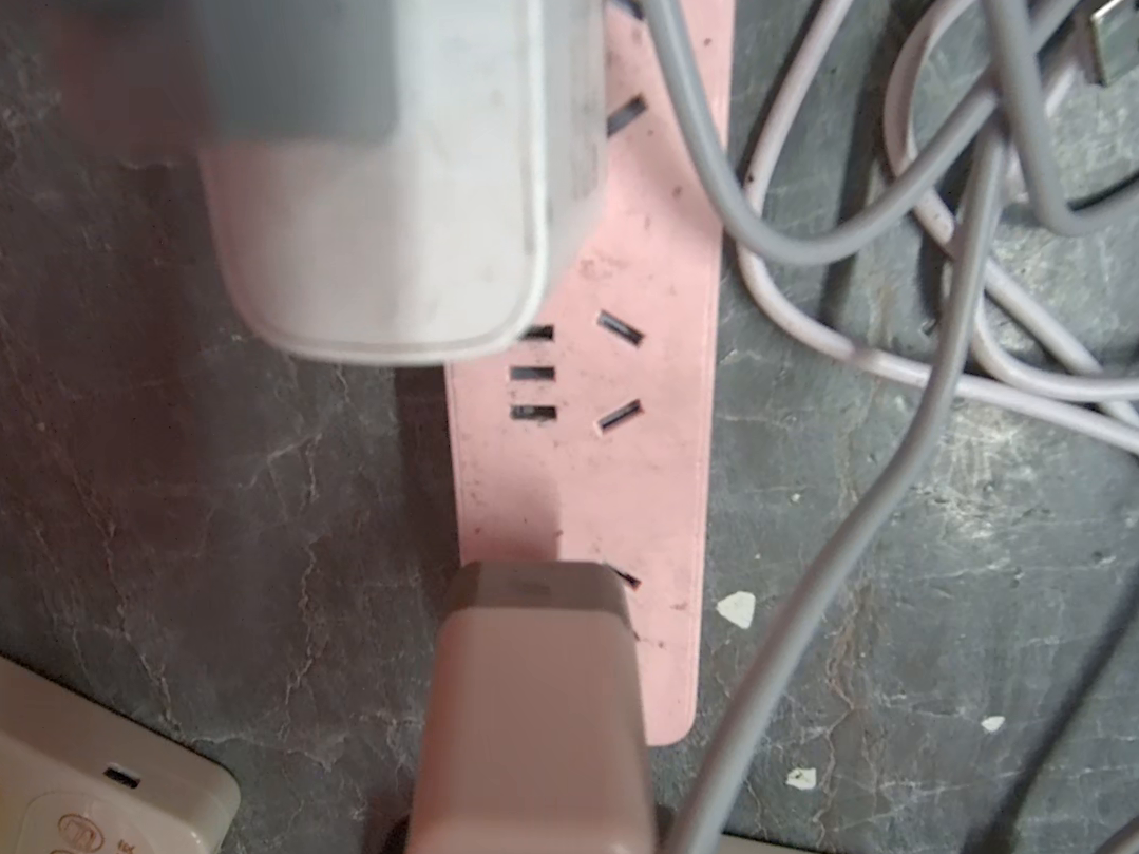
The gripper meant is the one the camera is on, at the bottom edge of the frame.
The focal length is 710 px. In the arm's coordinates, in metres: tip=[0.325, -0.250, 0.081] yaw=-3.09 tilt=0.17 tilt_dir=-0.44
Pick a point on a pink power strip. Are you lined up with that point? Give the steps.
Pink power strip: pixel (580, 420)
Where the gripper would land: (527, 847)
Gap right in the image ~ 0.003 m
Gap up in the image ~ 0.041 m
Image right, in the arm's axes = (cos(yaw), sin(yaw)) = (cos(-3.09), sin(-3.09)) = (-0.999, -0.052)
Image up, in the arm's axes = (-sin(yaw), cos(yaw)) = (0.052, -0.999)
Move = gap right * image right + gap up * image up = 0.003 * (-0.999, -0.052) + 0.041 * (0.052, -0.999) = (-0.001, -0.041) m
Goal = tip + move = (0.325, -0.250) + (-0.001, -0.041) = (0.324, -0.291) m
Length of the move = sqrt((-0.001)**2 + (-0.041)**2) = 0.041 m
Lined up (within 0.02 m)? 0.041 >= 0.02, so no
